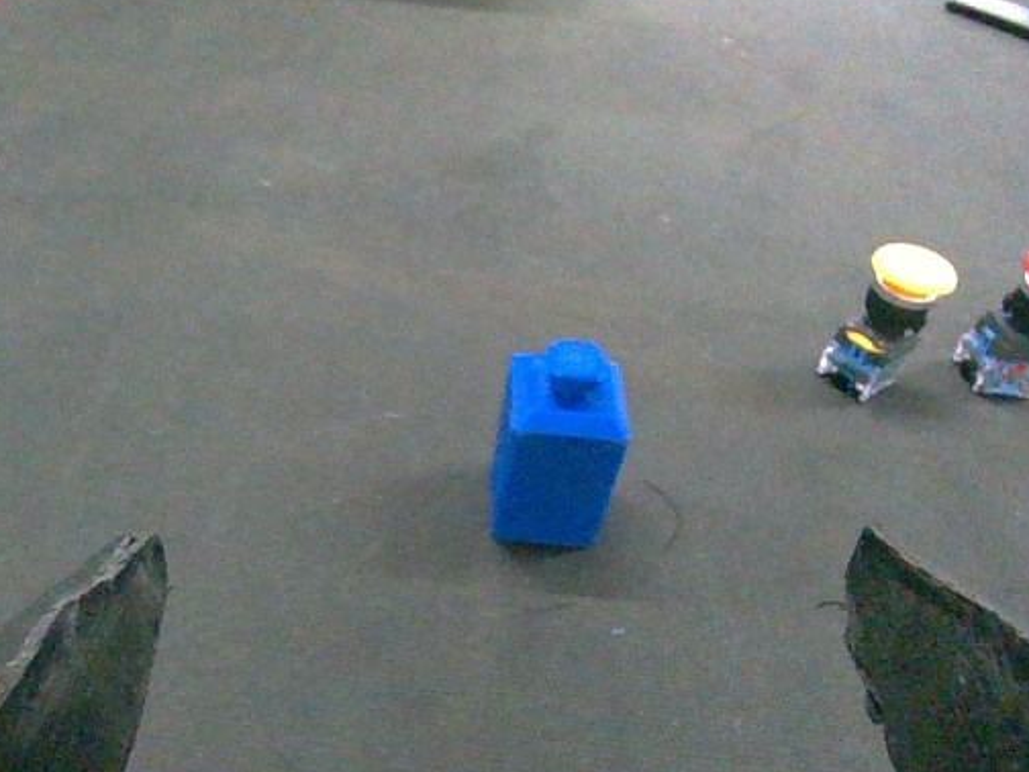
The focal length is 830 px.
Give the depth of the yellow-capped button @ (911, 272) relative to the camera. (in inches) Approx. 16.1 inches.
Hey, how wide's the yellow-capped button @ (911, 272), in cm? Approx. 3.8 centimetres.
